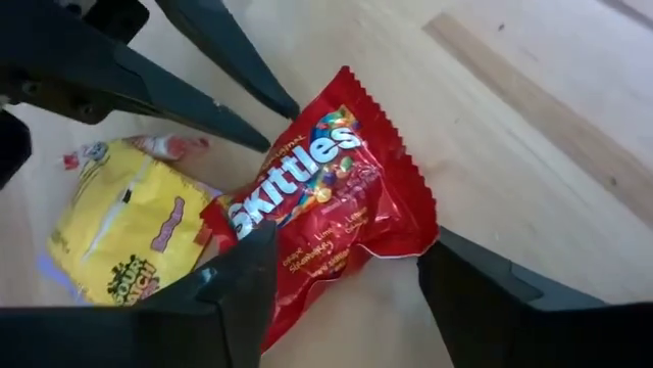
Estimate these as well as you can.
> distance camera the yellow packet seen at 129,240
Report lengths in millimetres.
approximately 132 millimetres
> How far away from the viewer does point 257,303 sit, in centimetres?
approximately 7.8 centimetres
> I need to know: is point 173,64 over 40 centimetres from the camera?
no
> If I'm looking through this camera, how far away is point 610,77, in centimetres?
approximately 9.4 centimetres
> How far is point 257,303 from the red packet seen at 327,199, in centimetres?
approximately 3.8 centimetres
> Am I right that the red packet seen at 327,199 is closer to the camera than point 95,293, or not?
yes
